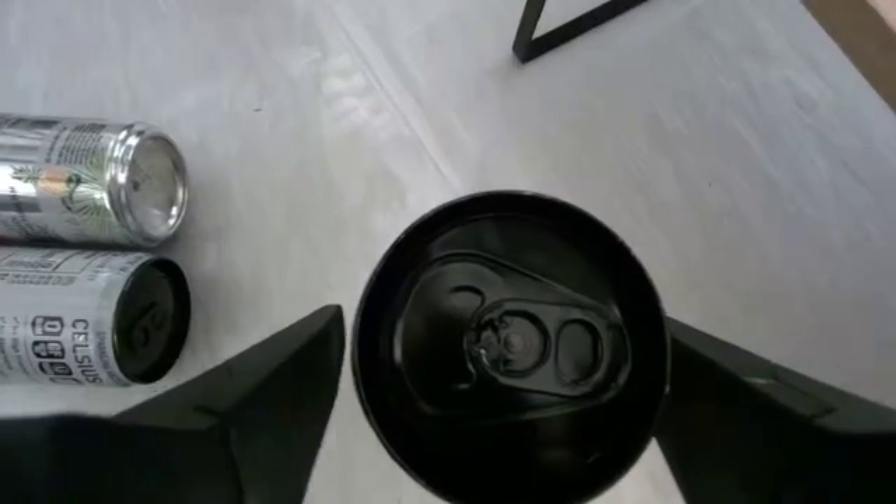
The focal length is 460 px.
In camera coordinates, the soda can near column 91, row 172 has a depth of 180 mm.
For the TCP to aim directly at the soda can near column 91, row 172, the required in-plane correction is 153 mm to the left and 21 mm up.
